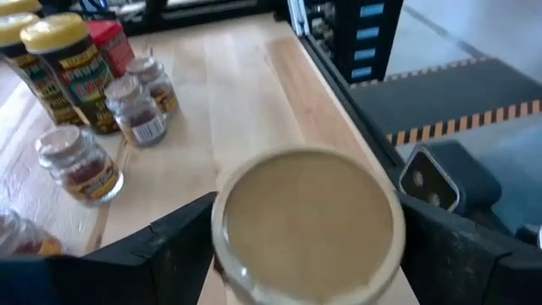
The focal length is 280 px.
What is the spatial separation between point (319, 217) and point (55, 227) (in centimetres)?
23.4

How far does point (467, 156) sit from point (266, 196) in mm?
144

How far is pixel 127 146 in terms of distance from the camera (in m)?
0.28

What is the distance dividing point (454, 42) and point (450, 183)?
205.4 cm

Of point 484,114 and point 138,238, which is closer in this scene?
point 138,238

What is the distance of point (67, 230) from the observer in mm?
215

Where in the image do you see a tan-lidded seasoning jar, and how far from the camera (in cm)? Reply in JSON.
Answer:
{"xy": [306, 222], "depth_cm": 8.8}

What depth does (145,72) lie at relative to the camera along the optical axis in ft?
0.88

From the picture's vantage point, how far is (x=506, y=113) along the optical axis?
1.31 meters

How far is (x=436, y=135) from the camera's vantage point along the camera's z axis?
1.26 meters

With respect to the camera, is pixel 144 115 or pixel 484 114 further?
pixel 484 114

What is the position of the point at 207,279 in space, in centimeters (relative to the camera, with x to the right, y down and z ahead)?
(-4.4, 8.3, 18.2)

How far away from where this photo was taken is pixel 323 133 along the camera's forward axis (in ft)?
0.88

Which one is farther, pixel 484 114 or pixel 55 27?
pixel 484 114

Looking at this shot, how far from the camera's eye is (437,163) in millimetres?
166

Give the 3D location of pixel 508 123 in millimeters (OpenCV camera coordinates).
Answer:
(1104, -147, 1270)

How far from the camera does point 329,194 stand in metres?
0.09

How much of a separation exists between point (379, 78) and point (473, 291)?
622 mm
